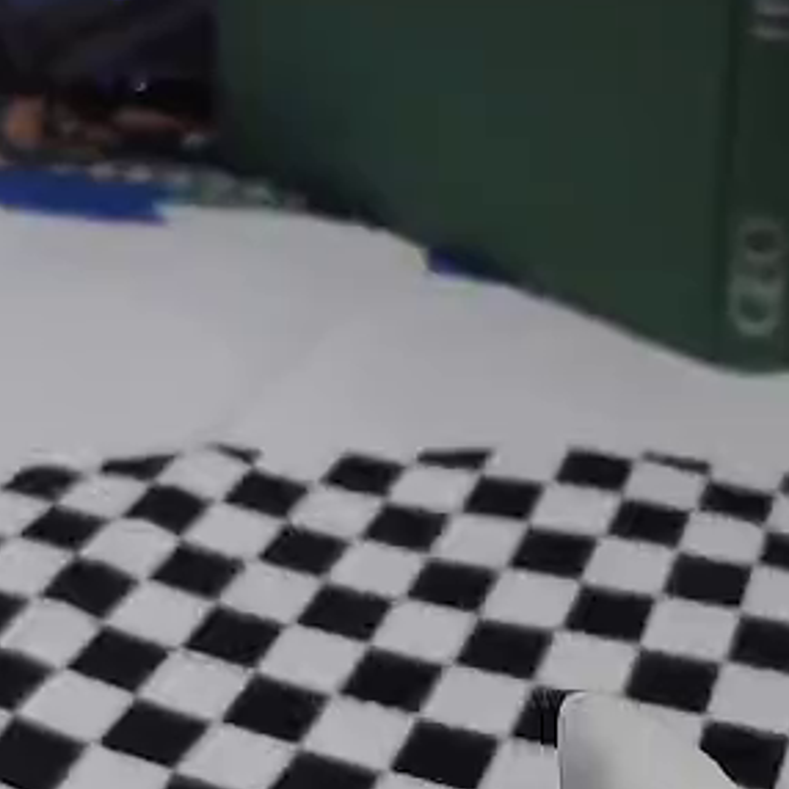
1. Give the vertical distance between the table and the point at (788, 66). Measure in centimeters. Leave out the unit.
10.0
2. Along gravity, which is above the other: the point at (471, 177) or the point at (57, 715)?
point at (471, 177)
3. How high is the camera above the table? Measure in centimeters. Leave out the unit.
21.9
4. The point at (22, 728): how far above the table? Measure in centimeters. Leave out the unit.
0.0
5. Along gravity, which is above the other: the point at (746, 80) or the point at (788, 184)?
point at (746, 80)
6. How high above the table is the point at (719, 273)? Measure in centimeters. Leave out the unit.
3.2
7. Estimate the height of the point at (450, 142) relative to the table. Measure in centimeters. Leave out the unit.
4.3
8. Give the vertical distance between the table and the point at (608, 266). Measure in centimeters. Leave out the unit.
2.0
